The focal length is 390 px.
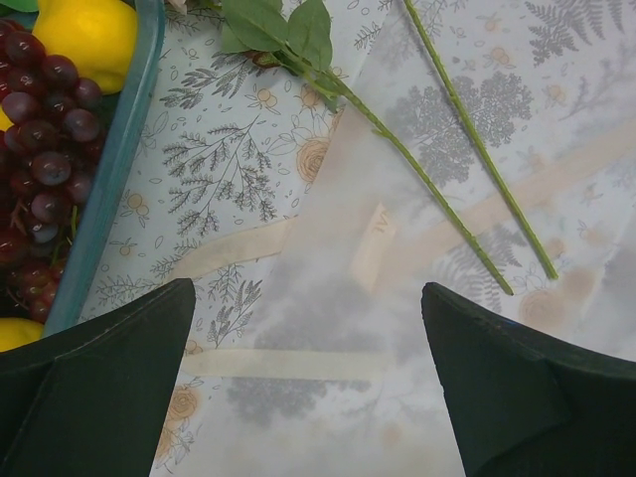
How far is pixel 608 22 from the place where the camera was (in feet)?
1.091

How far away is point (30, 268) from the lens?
0.279 m

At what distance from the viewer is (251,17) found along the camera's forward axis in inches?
10.96

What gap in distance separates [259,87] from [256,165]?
6.4 cm

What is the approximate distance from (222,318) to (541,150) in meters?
0.312

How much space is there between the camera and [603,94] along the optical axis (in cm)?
33.6

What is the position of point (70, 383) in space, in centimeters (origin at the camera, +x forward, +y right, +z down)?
(7.4, -4.6, 2.7)

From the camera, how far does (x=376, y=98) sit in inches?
12.86

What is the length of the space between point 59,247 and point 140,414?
0.763 feet

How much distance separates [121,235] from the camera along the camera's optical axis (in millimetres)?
325

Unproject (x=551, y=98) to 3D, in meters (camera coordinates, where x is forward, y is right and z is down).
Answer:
(0.334, 0.209, -0.124)

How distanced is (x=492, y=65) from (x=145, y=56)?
27.6 centimetres

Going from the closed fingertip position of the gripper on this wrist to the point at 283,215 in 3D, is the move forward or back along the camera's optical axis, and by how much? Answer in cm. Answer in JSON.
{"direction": "forward", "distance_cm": 18.2}

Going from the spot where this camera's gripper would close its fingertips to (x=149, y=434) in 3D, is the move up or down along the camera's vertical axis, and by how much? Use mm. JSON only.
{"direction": "down", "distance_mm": 37}

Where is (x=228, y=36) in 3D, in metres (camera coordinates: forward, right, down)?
(0.289, -0.061, -0.154)

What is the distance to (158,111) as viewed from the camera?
1.049ft

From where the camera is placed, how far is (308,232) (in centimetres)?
32.8

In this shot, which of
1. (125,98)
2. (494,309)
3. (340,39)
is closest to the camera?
(125,98)

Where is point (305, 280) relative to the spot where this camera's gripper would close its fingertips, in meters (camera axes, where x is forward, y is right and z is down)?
(0.184, -0.003, 0.015)

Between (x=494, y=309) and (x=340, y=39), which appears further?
(x=494, y=309)

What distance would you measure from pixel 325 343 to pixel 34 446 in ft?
0.928

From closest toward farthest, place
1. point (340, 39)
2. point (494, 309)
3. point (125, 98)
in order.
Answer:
1. point (125, 98)
2. point (340, 39)
3. point (494, 309)

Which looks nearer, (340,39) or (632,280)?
(340,39)

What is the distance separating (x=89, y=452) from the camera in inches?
3.19

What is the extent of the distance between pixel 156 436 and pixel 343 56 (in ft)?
1.006

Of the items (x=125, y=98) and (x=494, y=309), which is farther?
(x=494, y=309)

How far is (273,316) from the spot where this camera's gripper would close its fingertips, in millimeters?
193
